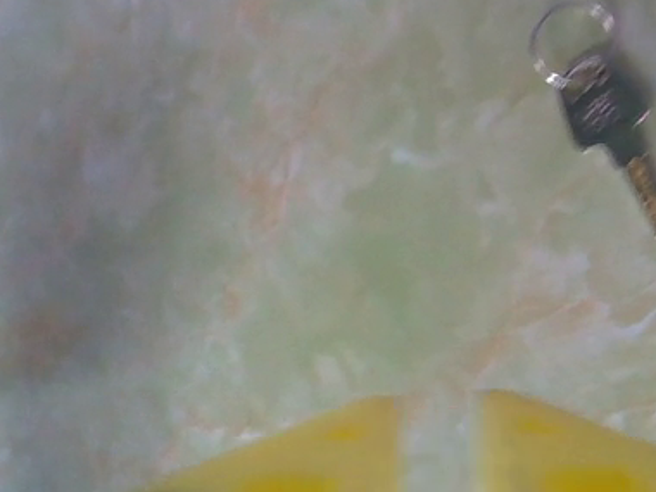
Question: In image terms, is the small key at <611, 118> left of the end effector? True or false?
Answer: false

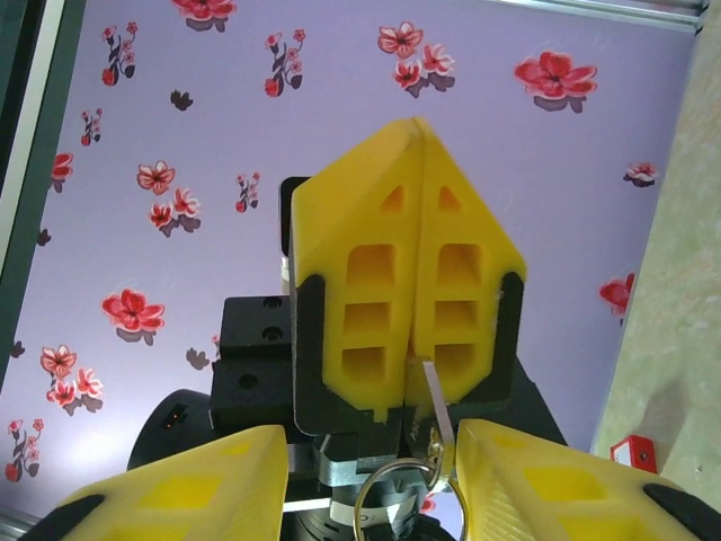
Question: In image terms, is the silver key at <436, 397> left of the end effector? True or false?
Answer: false

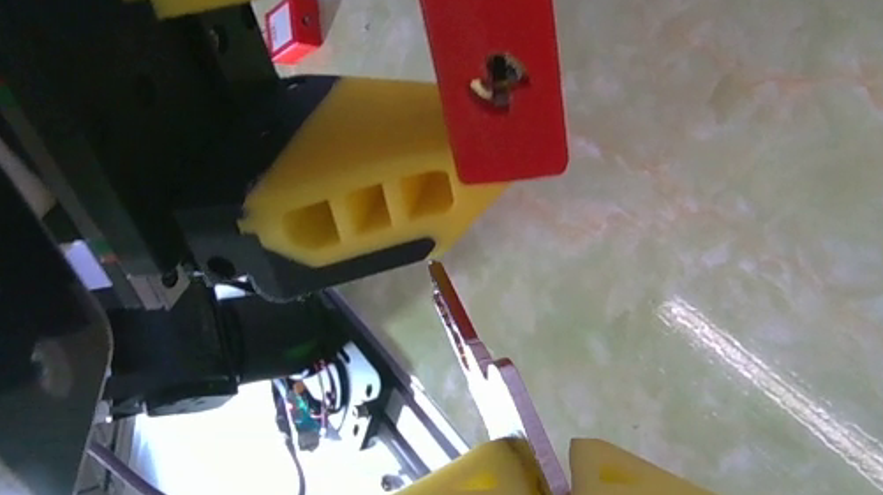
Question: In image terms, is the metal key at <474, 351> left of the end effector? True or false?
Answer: true

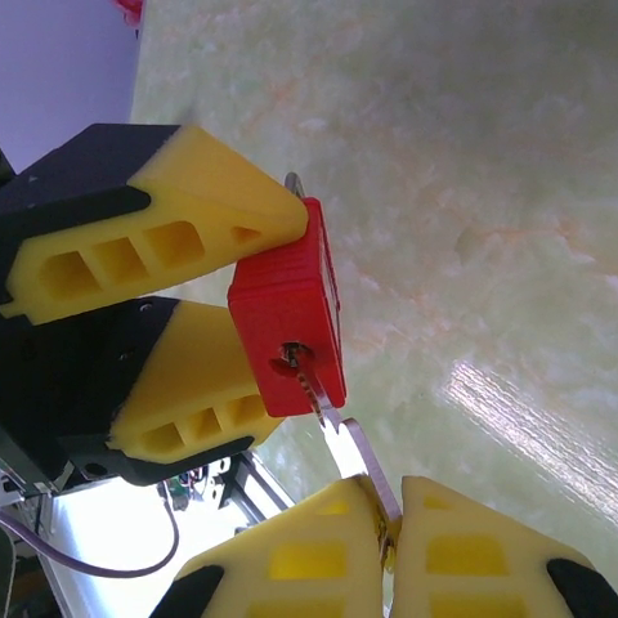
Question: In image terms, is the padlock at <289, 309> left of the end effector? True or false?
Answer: true

